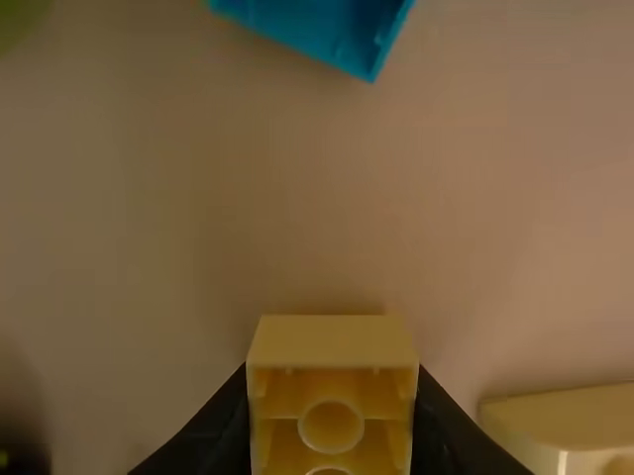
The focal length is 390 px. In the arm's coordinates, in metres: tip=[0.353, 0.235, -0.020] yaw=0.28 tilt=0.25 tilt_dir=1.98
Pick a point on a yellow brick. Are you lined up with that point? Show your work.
Yellow brick: at (332, 341)
Going straight down, the gripper lands at: (327, 381)
Offset right in the image ~ 0.002 m
Offset up in the image ~ 0.016 m
Image right, in the arm's axes = (cos(yaw), sin(yaw)) = (cos(0.28), sin(0.28)) = (0.961, 0.276)
Image up, in the arm's axes = (-sin(yaw), cos(yaw)) = (-0.276, 0.961)
Move = offset right * image right + offset up * image up = 0.002 * (0.961, 0.276) + 0.016 * (-0.276, 0.961) = (-0.002, 0.016) m
Goal = tip + move = (0.353, 0.235) + (-0.002, 0.016) = (0.351, 0.251) m
Distance to move = sqrt((-0.002)**2 + 0.016**2) = 0.016 m
Lined up (within 0.02 m)? 0.016 < 0.02, so yes
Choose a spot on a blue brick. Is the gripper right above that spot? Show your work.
Blue brick: at (322, 30)
Going straight down, the gripper lands at: (327, 381)
Offset right in the image ~ 0.000 m
Offset up in the image ~ 0.075 m
Image right, in the arm's axes = (cos(yaw), sin(yaw)) = (cos(0.28), sin(0.28)) = (0.961, 0.276)
Image up, in the arm's axes = (-sin(yaw), cos(yaw)) = (-0.276, 0.961)
Move = offset right * image right + offset up * image up = 0.000 * (0.961, 0.276) + 0.075 * (-0.276, 0.961) = (-0.021, 0.072) m
Goal = tip + move = (0.353, 0.235) + (-0.021, 0.072) = (0.332, 0.307) m
Distance to move = sqrt((-0.021)**2 + 0.072**2) = 0.075 m
Lined up (within 0.02 m)? 0.075 >= 0.02, so no
